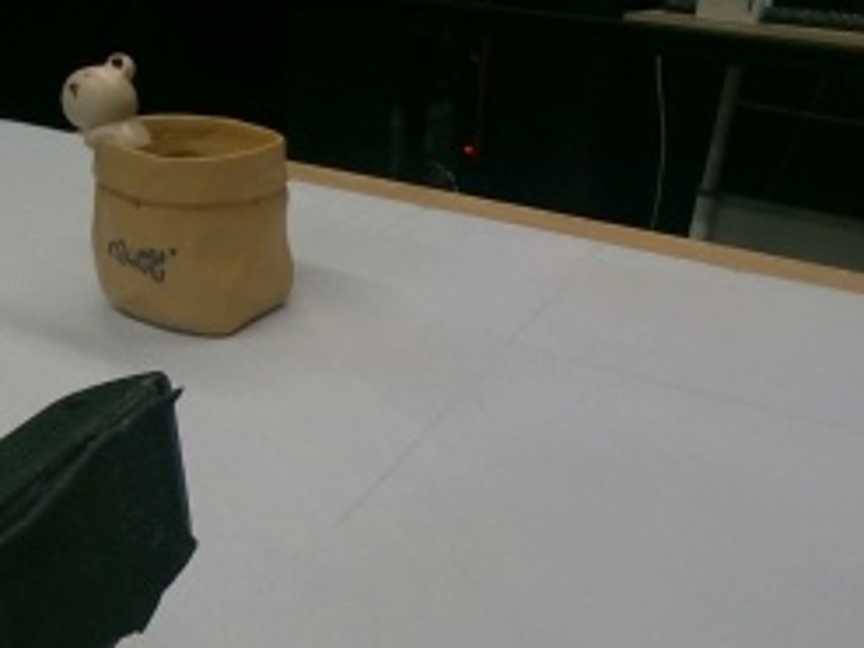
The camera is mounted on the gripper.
(1) Please report the distance between the lens and the small tan sack-shaped pot.
Solution: About 30.4cm
(2) How wide is the small tan sack-shaped pot, for grasping purposes?
Solution: About 8.0cm
